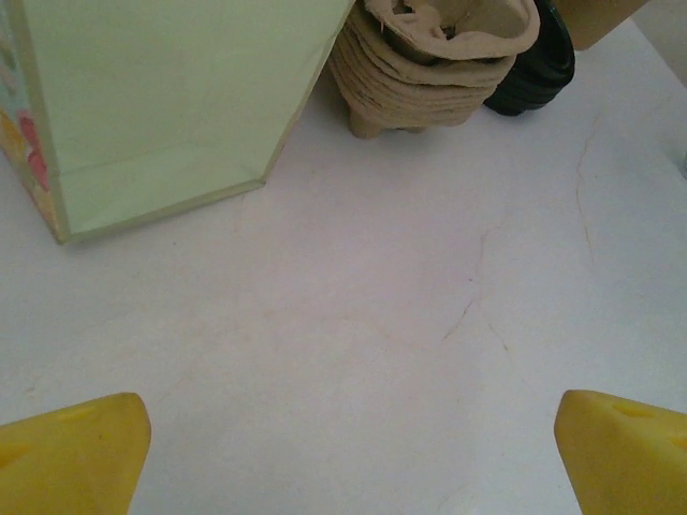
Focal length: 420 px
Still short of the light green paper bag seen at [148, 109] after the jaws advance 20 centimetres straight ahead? no
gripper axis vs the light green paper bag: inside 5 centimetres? no
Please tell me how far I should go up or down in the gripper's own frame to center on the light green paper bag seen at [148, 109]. 5.3 centimetres up
